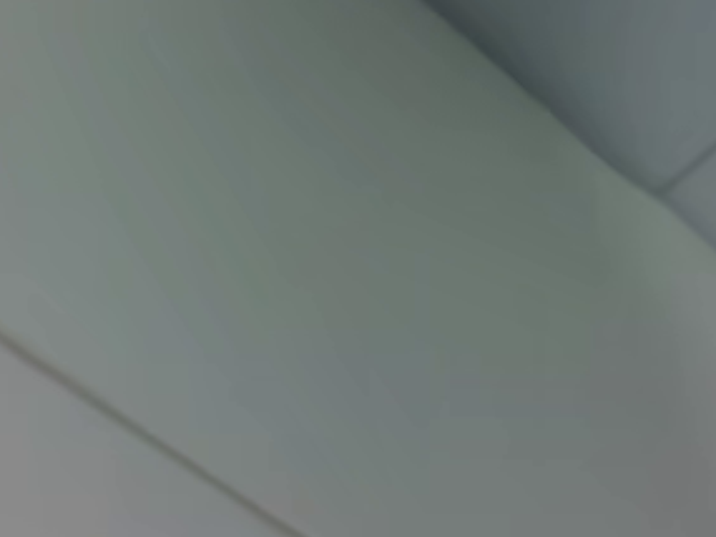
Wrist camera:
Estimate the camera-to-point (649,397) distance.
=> around 68.0 cm
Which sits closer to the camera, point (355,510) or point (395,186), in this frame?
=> point (355,510)
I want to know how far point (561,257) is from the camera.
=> around 73.2 cm
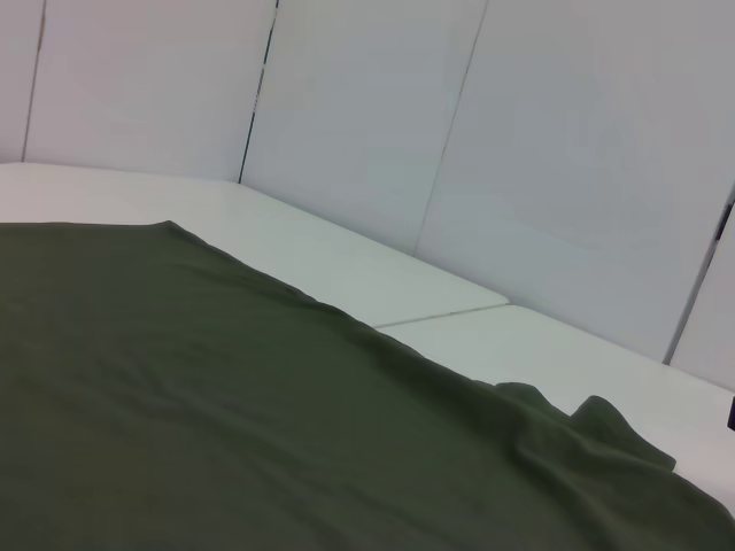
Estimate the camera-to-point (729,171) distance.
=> around 78.7 cm
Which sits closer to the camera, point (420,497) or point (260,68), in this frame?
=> point (420,497)
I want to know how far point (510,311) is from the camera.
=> around 89.2 cm
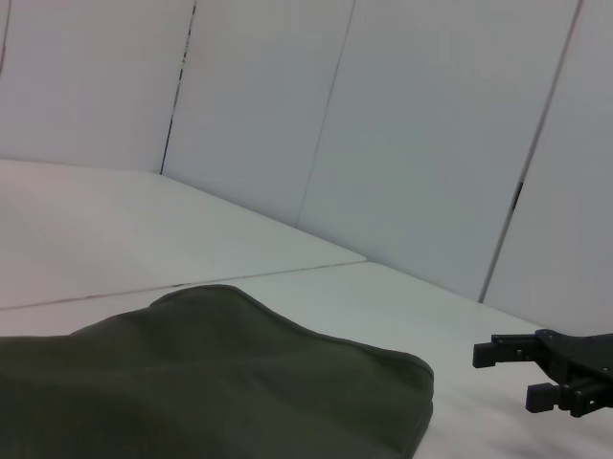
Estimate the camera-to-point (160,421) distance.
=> around 37.6 cm
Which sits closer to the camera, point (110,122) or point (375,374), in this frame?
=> point (375,374)
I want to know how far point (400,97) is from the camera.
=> around 99.3 cm
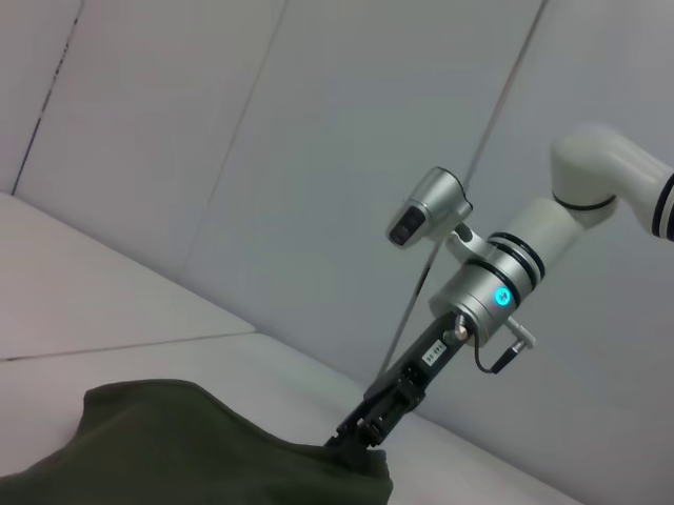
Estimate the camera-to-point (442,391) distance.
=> around 90.3 cm
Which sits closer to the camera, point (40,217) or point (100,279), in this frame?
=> point (100,279)
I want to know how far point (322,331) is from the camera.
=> around 96.8 cm
